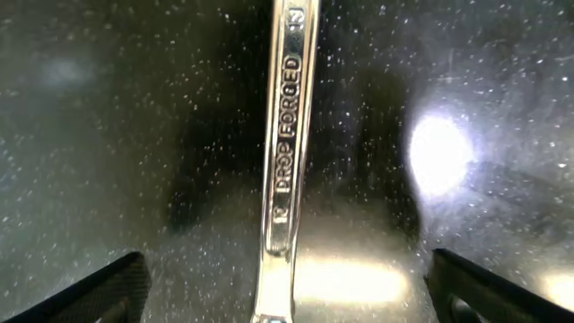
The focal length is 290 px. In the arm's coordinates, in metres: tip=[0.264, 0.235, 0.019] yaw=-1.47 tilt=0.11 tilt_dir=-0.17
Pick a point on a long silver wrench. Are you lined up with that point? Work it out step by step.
Long silver wrench: pixel (275, 231)
Spot straight below the gripper: (282, 255)
Error right in the picture ~ -0.002 m
Error up in the picture ~ 0.009 m
Picture right, in the arm's axes = (cos(yaw), sin(yaw)) = (cos(-1.47), sin(-1.47)) = (0.101, -0.995)
Picture up, in the arm's axes = (-sin(yaw), cos(yaw)) = (0.995, 0.101)
Move = error right * picture right + error up * picture up = -0.002 * (0.101, -0.995) + 0.009 * (0.995, 0.101) = (0.009, 0.003) m
Target = tip + move = (0.264, 0.235) + (0.009, 0.003) = (0.273, 0.238) m
Length of the move = sqrt(0.009**2 + 0.003**2) = 0.009 m
Lined up (within 0.02 m)? 0.009 < 0.02, so yes
